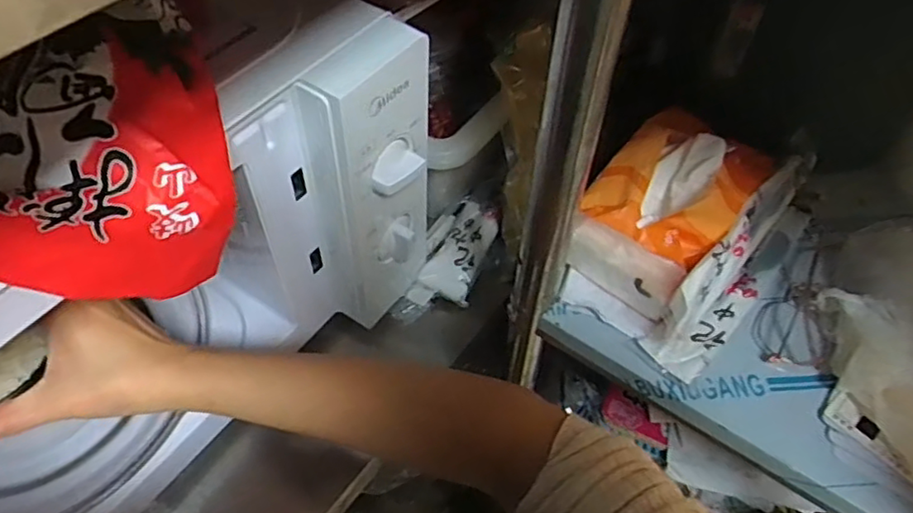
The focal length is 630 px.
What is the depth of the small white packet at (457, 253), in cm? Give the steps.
Edge pixels: (472, 200), (426, 306)
Physical size ≈ 10.3 cm
Apparent size = √((472 − 426)² + (306 − 200)²) = 116 px
Depth = focal length × physical size ÷ apparent size = 630 × 10.3 ÷ 116 = 55.9 cm
